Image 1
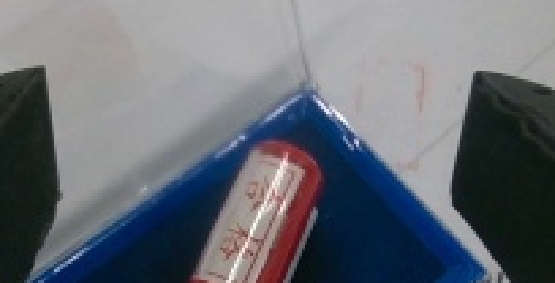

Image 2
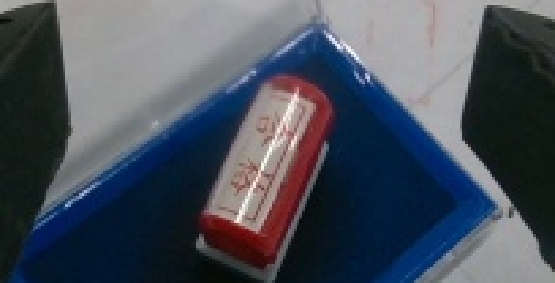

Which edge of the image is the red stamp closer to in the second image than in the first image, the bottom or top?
top
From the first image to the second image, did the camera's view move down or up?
down
